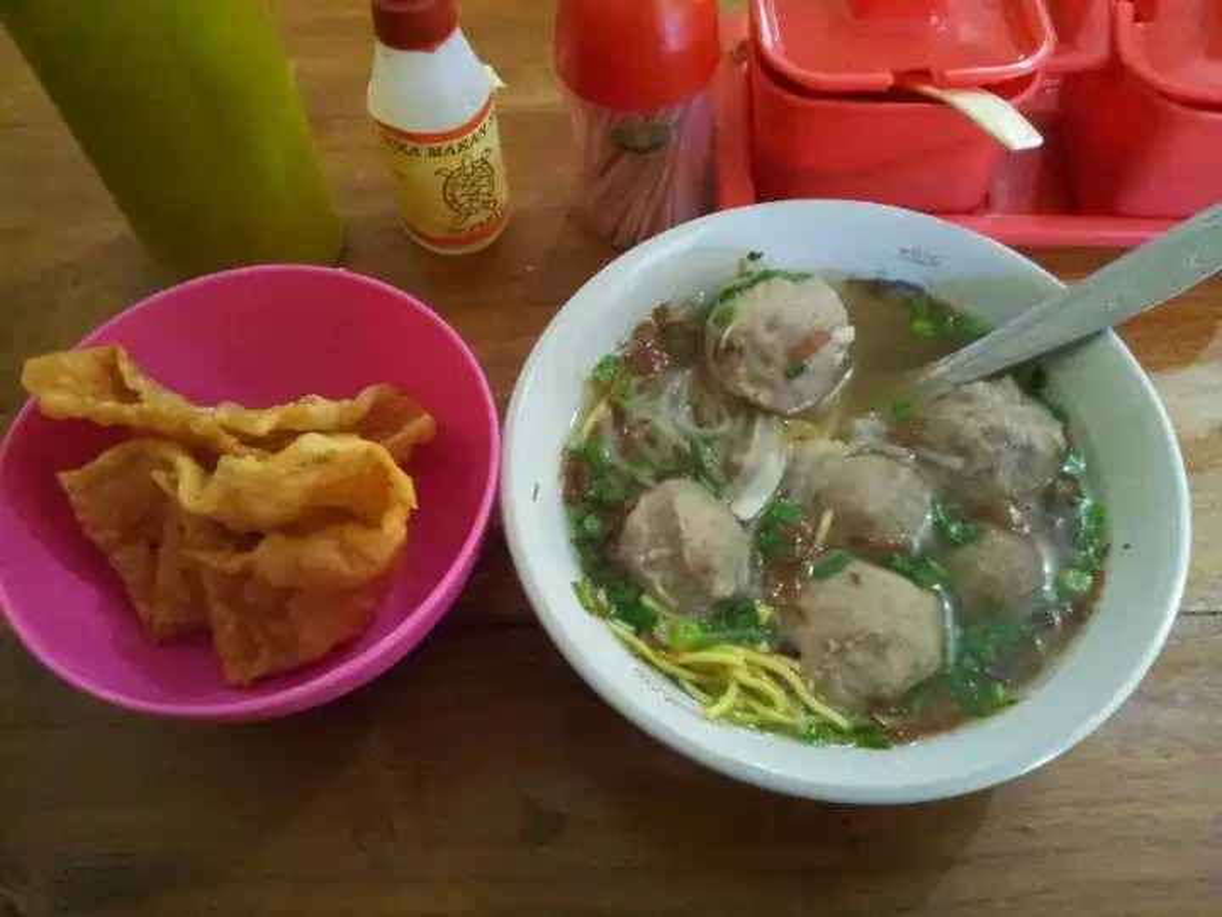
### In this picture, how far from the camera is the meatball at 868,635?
around 439 mm

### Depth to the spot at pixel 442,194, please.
around 522 mm

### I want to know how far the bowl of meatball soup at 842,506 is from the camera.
around 469 mm

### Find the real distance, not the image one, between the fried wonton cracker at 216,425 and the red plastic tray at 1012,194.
around 257 mm

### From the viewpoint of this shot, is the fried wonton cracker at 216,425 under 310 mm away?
nope

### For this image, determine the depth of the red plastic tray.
around 553 mm

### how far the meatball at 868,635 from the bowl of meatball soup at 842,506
around 43 mm

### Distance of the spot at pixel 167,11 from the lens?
around 452 mm

